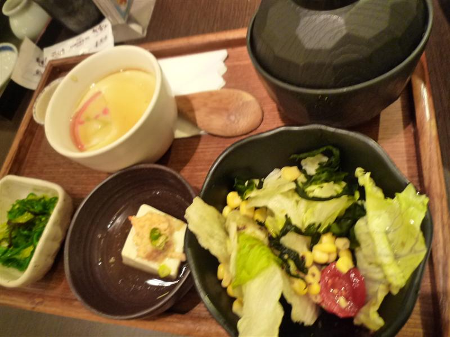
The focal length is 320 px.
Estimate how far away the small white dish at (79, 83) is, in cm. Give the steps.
Edge pixels: (46, 109), (177, 109)
Real size ≈ 10.3 cm
Size in the image = 177 - 46 = 131 px
Distance = focal length * real size / size in the image = 320 * 10.3 / 131 = 25.2 cm
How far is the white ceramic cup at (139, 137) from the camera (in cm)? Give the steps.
Edge pixels: (46, 110), (177, 110)
Real size ≈ 10.3 cm
Size in the image = 177 - 46 = 131 px
Distance = focal length * real size / size in the image = 320 * 10.3 / 131 = 25.2 cm
